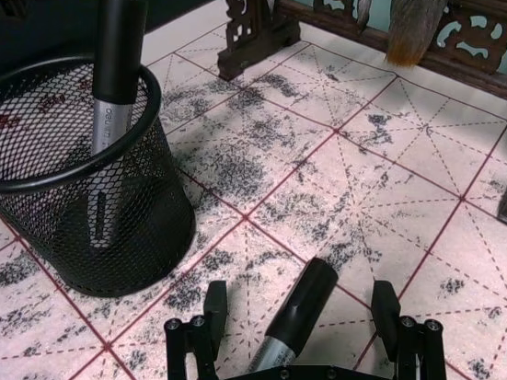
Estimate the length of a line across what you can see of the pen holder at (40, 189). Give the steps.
Real size ~ 12.4 cm
Edges: (51, 61), (115, 295)
Size in the image = sqrt((115 - 51)**2 + (295 - 61)**2) = 243 px
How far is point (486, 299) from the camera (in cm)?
18.9
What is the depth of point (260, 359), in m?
0.160
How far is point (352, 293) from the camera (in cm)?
19.3
